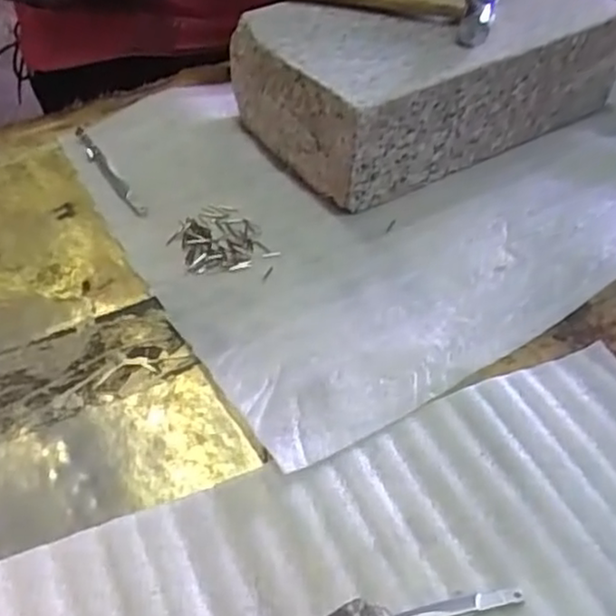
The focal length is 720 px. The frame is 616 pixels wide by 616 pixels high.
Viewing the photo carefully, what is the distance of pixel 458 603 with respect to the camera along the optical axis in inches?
11.48

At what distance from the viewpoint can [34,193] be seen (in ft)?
1.512

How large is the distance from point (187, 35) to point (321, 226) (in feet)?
1.173

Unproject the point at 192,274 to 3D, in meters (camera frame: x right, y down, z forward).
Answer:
(-0.067, -0.019, 0.412)

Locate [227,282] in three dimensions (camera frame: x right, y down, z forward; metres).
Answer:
(-0.046, -0.015, 0.408)

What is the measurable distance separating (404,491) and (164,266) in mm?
188

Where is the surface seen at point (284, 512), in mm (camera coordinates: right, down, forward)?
(-10, 89, 314)

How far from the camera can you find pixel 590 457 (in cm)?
34.0

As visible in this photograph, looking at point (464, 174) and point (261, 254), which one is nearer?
point (261, 254)

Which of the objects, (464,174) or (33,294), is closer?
(33,294)

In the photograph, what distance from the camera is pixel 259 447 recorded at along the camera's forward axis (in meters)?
0.333

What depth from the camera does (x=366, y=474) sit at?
33.0 centimetres

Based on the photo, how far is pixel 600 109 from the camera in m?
0.552

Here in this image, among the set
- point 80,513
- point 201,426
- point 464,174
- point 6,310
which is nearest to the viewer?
point 80,513

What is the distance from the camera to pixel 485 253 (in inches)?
17.16

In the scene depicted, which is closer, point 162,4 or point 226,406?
point 226,406

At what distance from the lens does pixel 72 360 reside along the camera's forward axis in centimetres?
37.0

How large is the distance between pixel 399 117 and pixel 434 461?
0.651ft

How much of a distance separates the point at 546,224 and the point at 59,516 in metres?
0.324

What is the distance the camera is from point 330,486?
32.3 centimetres

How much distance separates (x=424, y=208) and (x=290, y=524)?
23.4 cm

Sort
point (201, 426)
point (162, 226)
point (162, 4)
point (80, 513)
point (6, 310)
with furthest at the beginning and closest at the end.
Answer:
1. point (162, 4)
2. point (162, 226)
3. point (6, 310)
4. point (201, 426)
5. point (80, 513)

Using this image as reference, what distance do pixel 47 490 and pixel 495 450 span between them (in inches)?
8.08
